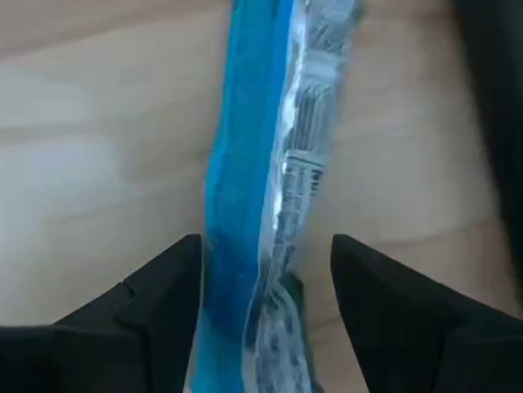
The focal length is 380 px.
> Distance and direction, both horizontal and vertical, from the gripper's aim to the blue granola bar at (265, 170), in millimetres? Roughly is fine. Return JSON. Count left and up as positive.
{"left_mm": 2, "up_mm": 25}
